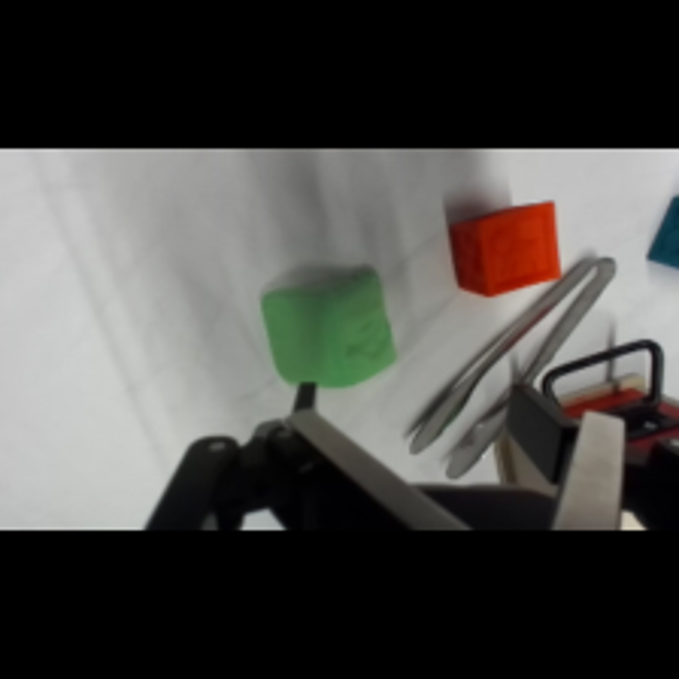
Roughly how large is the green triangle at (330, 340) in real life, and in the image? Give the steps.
Physical span ≈ 9.9 cm
Opposite edges: (314, 269), (341, 387)
Apparent span = √((341 - 314)² + (387 - 269)²) = 121 px
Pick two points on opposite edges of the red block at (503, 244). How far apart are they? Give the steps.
Physical span ≈ 5.7 cm
Opposite edges: (501, 210), (508, 291)
Apparent span = √((508 - 501)² + (291 - 210)²) = 81 px
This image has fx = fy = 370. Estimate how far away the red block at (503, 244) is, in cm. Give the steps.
Distance from the camera = focal length · physical span / apparent span = 370 · 5.7 / 81 = 26.0 cm
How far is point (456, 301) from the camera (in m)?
0.32
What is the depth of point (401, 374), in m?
0.33
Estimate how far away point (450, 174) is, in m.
0.29
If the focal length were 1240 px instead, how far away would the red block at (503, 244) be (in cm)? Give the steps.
Distance from the camera = focal length · physical span / apparent span = 1240 · 5.7 / 81 = 87.3 cm
